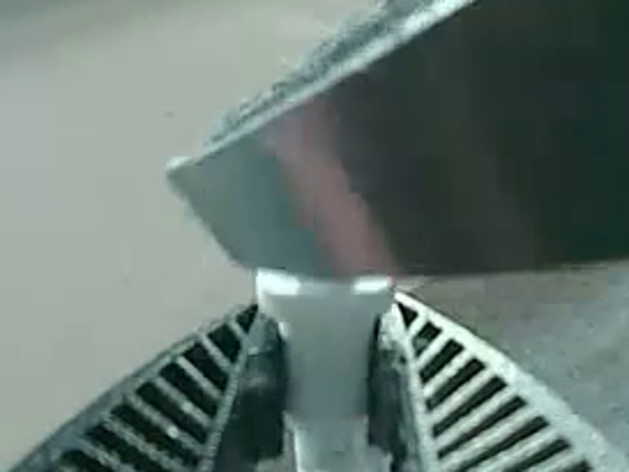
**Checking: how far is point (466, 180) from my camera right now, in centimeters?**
Approximately 7.6 centimeters.

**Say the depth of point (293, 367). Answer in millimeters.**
Approximately 127 millimeters.

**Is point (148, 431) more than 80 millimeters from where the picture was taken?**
Yes.

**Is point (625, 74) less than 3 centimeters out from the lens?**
No.

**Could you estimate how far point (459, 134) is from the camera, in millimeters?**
Estimated at 74 millimeters.

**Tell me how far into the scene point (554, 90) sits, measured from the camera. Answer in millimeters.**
66 millimeters or so.

